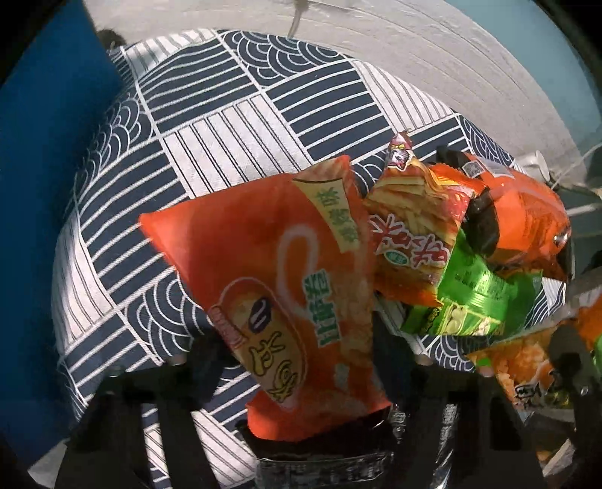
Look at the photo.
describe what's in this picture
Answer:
A black gripper is close to a large orange snack bag, with smaller orange and green packets beside it on a navy and white patterned cloth.
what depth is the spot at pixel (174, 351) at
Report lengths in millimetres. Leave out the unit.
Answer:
109
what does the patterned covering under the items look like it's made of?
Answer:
fabric
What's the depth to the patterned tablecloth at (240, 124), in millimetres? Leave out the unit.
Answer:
124
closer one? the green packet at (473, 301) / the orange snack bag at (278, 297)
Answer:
orange snack bag
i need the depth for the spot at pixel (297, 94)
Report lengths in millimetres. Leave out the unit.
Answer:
129
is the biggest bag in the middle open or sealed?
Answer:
looks sealed
